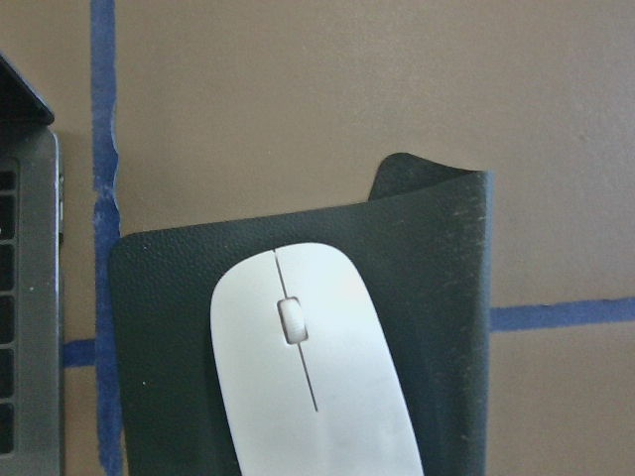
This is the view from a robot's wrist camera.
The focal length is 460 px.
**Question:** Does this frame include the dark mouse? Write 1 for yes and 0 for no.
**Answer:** 0

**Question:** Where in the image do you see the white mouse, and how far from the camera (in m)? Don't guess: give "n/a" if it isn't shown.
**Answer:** x=309, y=377, 0.16m

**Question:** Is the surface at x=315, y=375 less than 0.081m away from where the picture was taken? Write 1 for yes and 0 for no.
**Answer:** 0

